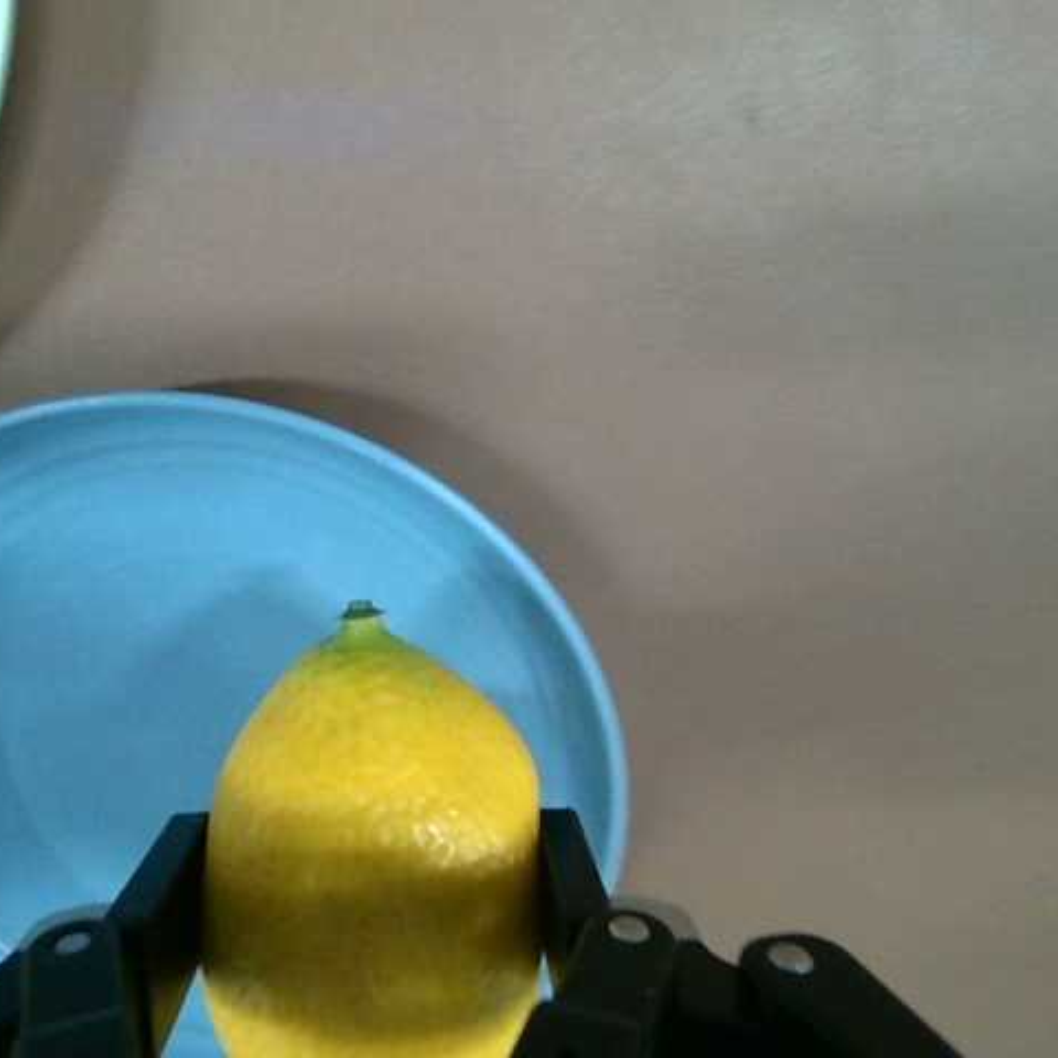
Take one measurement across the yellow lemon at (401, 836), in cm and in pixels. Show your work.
True span ≈ 5.5 cm
Edge pixels: (208, 836), (536, 836)
Apparent span = 536 - 208 = 328 px
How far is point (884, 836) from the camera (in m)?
0.225
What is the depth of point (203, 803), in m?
0.219
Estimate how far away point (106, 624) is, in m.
0.202
